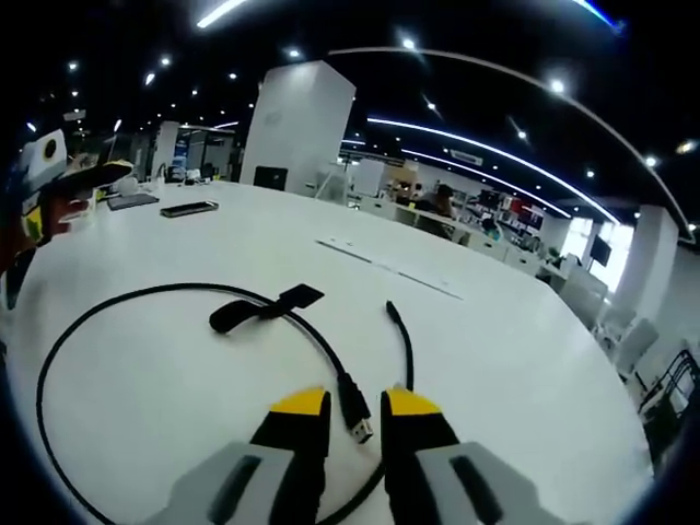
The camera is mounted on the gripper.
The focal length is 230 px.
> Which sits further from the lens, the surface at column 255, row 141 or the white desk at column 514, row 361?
The surface at column 255, row 141.
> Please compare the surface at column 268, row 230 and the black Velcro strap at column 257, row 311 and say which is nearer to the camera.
The black Velcro strap at column 257, row 311.
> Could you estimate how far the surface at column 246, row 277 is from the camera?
Approximately 26.2 centimetres.
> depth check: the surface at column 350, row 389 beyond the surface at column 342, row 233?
Nope.
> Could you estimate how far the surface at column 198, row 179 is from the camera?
Approximately 101.9 centimetres.
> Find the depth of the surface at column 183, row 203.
Approximately 54.8 centimetres.
